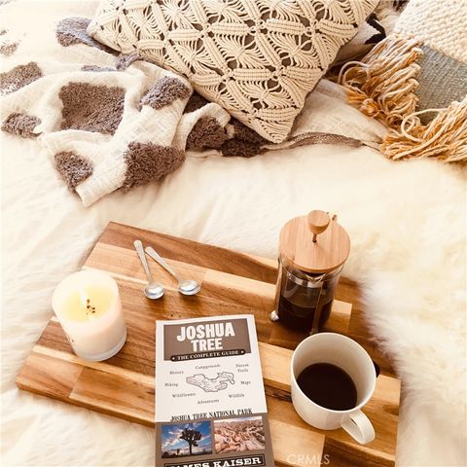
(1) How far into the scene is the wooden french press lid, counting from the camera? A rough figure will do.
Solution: 933 millimetres
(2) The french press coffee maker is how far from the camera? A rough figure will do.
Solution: 919 millimetres
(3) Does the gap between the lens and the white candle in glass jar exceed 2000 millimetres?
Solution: no
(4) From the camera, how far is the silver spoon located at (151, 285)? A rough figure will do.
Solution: 1057 millimetres
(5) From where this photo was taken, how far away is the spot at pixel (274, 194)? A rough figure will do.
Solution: 1223 millimetres
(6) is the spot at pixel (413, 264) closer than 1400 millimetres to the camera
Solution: yes
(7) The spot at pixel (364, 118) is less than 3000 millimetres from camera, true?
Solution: yes
